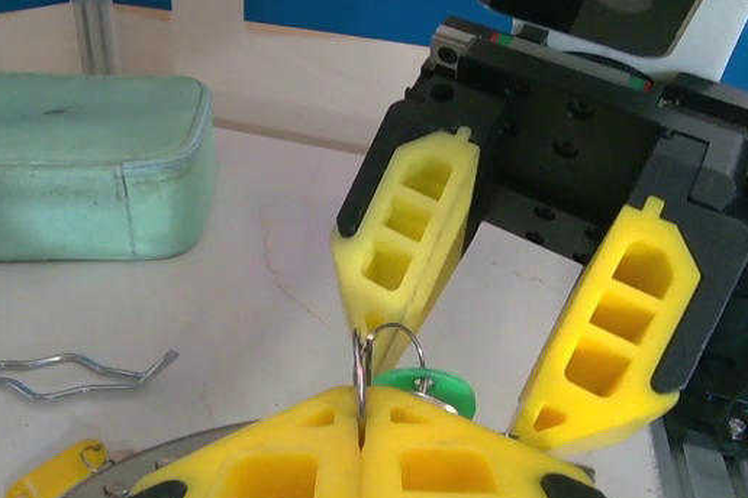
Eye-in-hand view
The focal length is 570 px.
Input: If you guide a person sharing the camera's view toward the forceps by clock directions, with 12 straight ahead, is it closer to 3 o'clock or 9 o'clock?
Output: 9 o'clock
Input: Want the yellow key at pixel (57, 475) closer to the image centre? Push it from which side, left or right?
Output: left
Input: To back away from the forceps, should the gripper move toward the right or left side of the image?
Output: right
